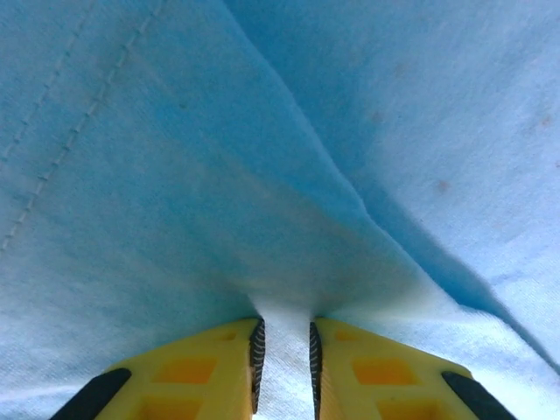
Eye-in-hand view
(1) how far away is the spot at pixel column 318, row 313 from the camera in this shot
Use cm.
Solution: 9.2 cm
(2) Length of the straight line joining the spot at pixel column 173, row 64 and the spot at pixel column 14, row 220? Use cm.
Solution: 4.7 cm
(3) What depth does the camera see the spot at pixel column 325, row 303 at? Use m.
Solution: 0.091 m
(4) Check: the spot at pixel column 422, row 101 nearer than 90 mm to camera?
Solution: yes
